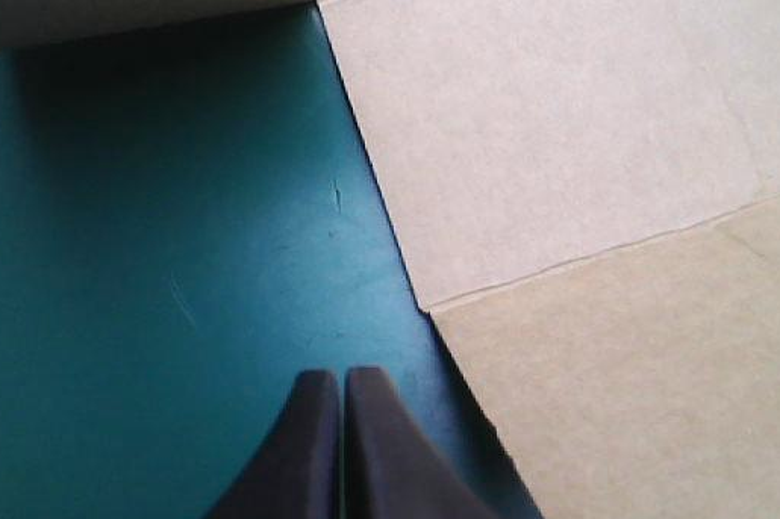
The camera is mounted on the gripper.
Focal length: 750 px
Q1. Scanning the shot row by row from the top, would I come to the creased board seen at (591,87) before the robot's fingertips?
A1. yes

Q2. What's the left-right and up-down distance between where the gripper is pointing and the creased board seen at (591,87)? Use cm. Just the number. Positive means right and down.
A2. [7.7, -3.1]

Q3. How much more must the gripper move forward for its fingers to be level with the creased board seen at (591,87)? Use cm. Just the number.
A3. 12.5

